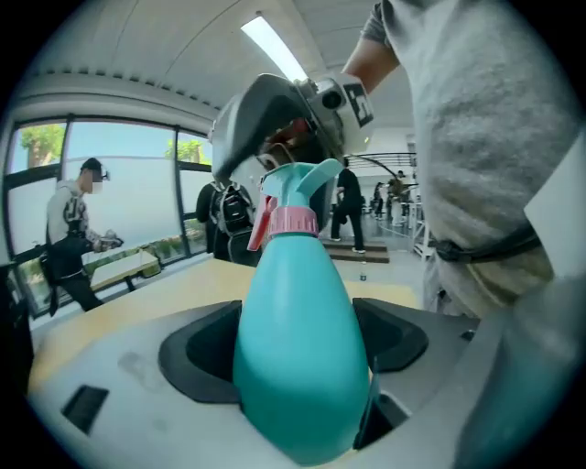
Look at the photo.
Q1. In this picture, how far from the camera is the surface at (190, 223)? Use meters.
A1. Close to 2.14 meters.

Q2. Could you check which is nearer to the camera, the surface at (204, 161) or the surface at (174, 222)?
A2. Looks like the surface at (174, 222).

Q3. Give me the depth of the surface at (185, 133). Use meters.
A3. Its depth is about 1.81 meters.

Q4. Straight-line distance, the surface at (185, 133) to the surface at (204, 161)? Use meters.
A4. Estimated: 0.68 meters.

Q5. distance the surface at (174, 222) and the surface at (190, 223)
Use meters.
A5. I'd say 0.31 meters.

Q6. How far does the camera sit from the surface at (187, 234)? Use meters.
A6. Maybe 2.08 meters.

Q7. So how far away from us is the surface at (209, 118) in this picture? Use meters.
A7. 1.88 meters from the camera.

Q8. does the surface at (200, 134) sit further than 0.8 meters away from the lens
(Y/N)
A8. Y

